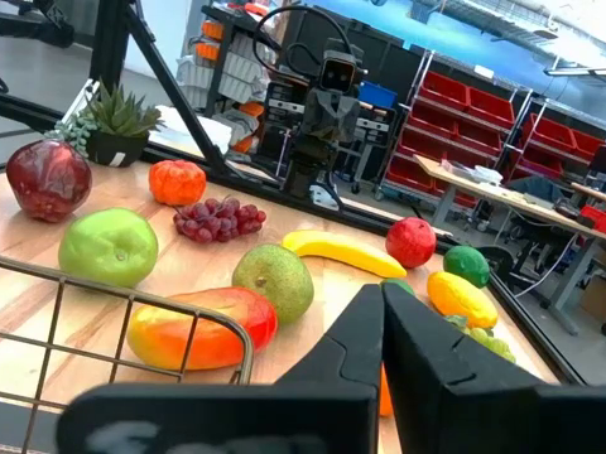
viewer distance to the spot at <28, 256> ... 39 centimeters
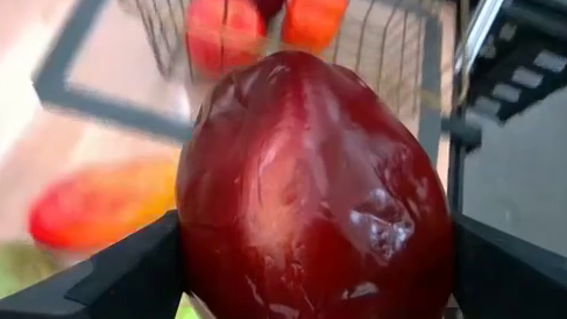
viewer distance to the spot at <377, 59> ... 46 centimeters
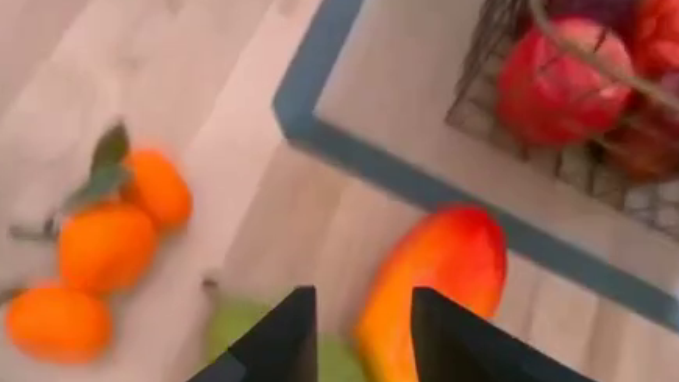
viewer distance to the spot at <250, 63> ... 32 centimeters
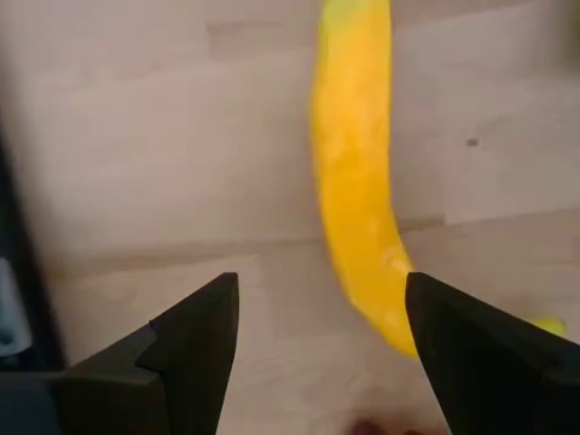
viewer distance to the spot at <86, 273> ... 20 centimeters
